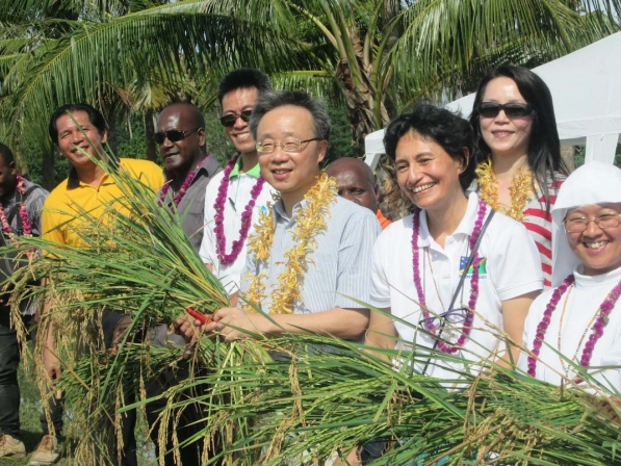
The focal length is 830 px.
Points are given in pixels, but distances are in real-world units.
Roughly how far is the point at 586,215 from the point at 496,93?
775mm

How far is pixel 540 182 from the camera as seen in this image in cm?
285

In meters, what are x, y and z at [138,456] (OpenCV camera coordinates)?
(-0.96, 1.25, 4.62)

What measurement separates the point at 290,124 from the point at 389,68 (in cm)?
786

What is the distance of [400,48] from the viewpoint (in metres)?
10.1

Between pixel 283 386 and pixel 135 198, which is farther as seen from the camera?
pixel 135 198

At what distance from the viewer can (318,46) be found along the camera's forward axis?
40.9 feet

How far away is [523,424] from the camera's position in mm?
1641

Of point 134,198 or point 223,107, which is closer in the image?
point 134,198

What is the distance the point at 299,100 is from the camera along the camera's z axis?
300cm

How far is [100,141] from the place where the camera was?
4.20m

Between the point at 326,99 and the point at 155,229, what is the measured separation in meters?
11.3

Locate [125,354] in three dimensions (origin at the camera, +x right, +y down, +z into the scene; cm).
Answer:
(-64, 42, 287)

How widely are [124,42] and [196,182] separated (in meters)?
7.35

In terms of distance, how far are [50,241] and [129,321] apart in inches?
16.2

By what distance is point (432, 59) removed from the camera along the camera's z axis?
10.1 m

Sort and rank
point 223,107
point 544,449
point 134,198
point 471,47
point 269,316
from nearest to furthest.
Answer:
point 544,449 → point 269,316 → point 134,198 → point 223,107 → point 471,47

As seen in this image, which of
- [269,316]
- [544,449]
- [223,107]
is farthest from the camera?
[223,107]

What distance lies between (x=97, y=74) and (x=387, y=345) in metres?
8.64

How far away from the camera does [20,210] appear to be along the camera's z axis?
17.7 ft

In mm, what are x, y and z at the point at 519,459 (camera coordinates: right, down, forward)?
(402, 435, 1587)

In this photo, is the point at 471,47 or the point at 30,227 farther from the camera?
the point at 471,47

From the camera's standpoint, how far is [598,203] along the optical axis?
2298mm
